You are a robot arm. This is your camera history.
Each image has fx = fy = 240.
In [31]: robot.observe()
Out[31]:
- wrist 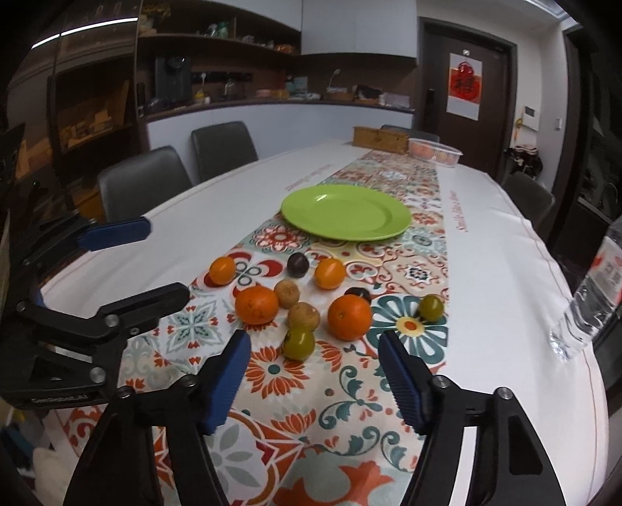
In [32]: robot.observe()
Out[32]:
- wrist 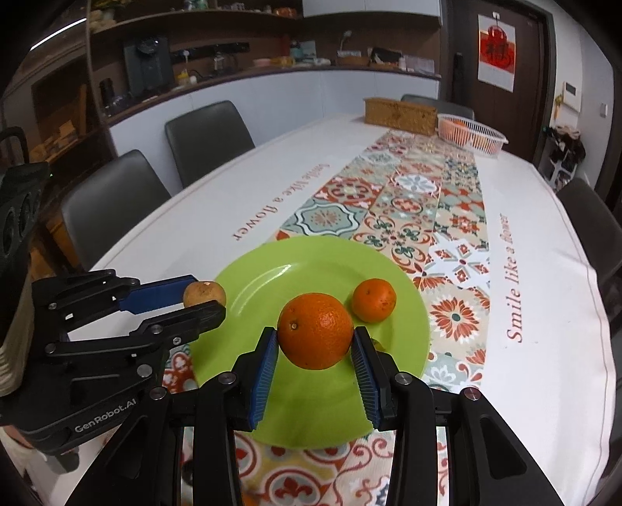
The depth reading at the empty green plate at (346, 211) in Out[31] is 41.2 cm.
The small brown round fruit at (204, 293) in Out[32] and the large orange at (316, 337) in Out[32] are 7.9 cm apart.
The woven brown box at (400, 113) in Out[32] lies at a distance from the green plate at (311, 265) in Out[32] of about 71.8 cm.
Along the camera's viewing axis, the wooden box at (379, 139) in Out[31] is 96.5 cm out.
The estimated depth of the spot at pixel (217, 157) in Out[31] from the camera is 101.7 cm.
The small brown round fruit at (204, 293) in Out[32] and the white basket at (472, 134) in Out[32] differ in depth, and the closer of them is the small brown round fruit.
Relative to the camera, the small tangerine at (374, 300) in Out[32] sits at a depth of 19.7 cm.
